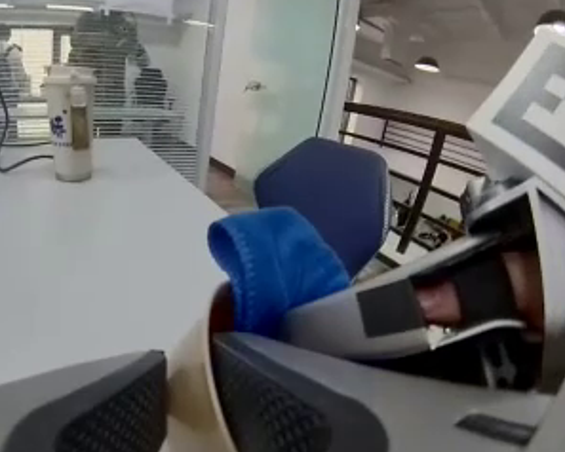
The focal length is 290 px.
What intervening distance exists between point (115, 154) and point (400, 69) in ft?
14.122

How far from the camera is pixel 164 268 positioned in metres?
0.257

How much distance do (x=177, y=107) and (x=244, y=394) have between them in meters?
1.463

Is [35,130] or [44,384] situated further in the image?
[35,130]

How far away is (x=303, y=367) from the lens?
89 millimetres

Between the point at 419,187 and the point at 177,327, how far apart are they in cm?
196.4

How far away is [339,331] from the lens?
12.0 centimetres

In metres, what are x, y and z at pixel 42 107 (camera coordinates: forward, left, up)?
(0.851, 0.974, 0.512)

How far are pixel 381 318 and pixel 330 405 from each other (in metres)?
0.050

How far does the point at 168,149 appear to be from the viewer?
1365 millimetres

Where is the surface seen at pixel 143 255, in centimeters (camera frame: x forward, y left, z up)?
(26.5, 13.7, -3.2)

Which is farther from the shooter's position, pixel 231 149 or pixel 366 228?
pixel 231 149

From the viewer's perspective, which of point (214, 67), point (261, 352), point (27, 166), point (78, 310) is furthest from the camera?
point (214, 67)

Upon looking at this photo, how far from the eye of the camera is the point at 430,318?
0.363 feet

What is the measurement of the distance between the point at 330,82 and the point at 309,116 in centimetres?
28.5

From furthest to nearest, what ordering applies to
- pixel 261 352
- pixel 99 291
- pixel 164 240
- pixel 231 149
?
pixel 231 149
pixel 164 240
pixel 99 291
pixel 261 352

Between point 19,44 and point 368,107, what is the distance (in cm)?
208.9

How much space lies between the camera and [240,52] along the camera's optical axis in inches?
92.77

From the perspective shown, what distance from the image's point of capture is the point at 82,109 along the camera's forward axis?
13.17 inches

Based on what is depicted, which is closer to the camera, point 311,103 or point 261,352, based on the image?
point 261,352

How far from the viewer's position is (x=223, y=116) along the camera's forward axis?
8.815 feet

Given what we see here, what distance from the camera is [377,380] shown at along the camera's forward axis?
0.263 feet

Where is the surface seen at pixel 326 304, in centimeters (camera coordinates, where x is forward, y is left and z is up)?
(12.8, -2.0, -3.4)
